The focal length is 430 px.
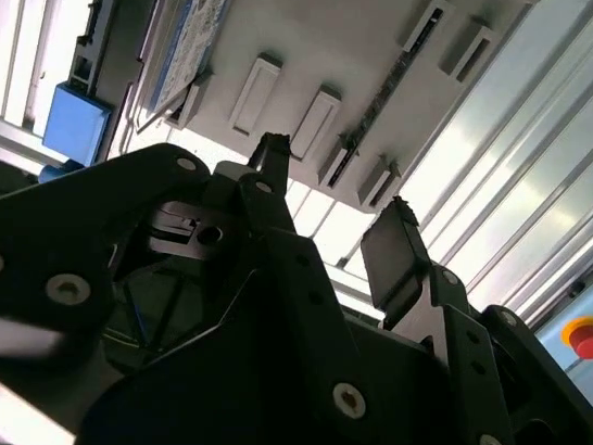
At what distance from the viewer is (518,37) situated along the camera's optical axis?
28.7 cm

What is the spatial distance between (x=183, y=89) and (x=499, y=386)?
0.764ft

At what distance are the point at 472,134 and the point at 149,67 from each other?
24.8 cm

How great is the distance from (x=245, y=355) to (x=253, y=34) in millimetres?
258

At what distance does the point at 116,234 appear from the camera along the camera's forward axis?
8.3 cm

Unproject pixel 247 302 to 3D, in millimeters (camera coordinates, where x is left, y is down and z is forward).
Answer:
(10, 17, 90)

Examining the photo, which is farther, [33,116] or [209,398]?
[33,116]

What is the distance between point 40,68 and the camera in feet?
1.019

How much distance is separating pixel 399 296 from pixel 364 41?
215 millimetres

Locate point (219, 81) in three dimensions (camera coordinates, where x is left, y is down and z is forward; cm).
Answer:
(5.3, -9.9, 30.1)

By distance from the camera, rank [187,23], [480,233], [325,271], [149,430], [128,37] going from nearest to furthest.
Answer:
[149,430] < [325,271] < [128,37] < [187,23] < [480,233]

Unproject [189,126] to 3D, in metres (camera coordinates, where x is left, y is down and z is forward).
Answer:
(0.080, -0.072, 0.322)

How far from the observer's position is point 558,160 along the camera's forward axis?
1.087ft

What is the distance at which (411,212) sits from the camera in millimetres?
147

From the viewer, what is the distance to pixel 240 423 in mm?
63

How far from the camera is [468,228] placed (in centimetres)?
36.7

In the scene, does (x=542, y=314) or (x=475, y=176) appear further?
(x=542, y=314)

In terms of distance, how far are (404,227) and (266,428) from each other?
0.286ft

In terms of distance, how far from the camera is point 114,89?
16.1 cm

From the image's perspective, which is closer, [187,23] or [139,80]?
[139,80]

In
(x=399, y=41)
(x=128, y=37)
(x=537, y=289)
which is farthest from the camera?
(x=537, y=289)

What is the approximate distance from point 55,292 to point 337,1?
0.267m

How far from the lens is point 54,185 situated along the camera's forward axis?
3.14 inches
